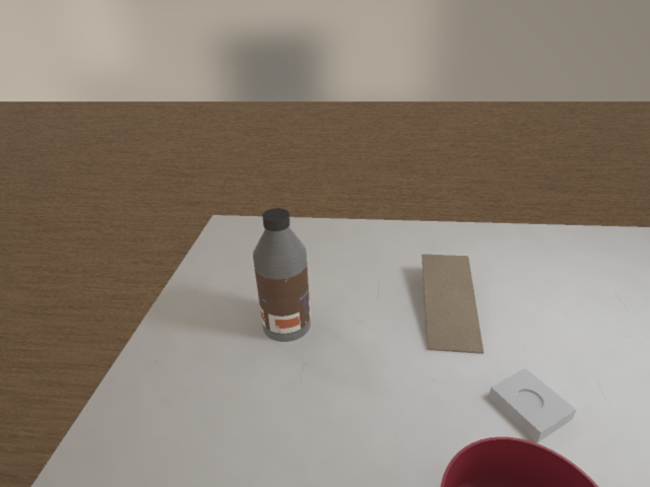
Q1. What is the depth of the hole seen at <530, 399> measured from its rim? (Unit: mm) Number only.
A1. 3

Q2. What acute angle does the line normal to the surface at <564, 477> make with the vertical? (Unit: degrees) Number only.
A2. 89

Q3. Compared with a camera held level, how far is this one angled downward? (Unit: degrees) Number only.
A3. 32

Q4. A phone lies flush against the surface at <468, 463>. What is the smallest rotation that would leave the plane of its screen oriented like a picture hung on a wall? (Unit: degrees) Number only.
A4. 1

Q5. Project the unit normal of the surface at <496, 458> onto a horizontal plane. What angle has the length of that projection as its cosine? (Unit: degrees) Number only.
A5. 1

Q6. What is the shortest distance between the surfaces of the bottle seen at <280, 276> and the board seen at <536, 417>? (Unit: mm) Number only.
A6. 222

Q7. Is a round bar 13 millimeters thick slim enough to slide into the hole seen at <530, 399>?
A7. Yes.

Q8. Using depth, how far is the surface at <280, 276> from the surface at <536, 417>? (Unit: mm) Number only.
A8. 296

